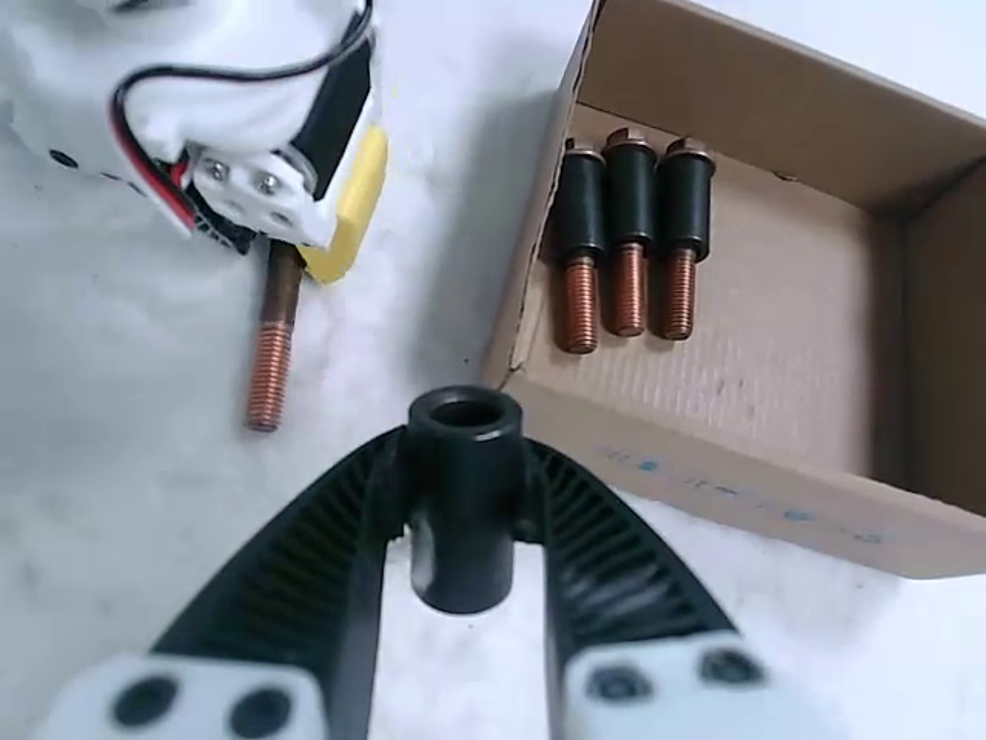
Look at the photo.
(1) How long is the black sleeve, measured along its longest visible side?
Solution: 41 mm
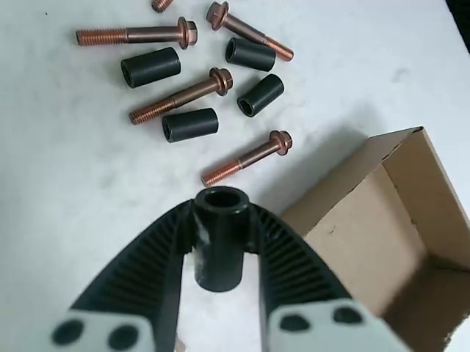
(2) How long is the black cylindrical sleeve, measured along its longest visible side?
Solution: 41 mm
